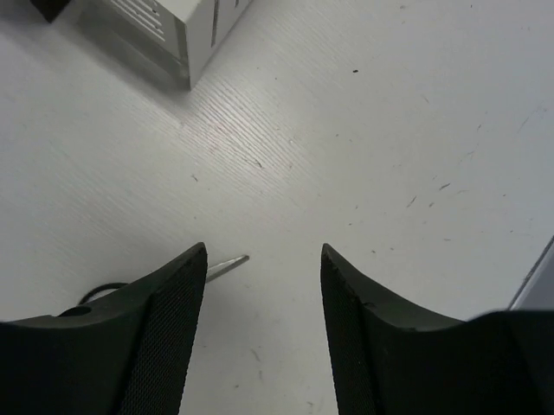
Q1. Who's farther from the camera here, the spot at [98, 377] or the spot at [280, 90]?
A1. the spot at [280, 90]

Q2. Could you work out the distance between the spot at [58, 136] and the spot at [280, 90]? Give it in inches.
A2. 7.9 inches

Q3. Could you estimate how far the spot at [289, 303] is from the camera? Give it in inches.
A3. 13.5 inches

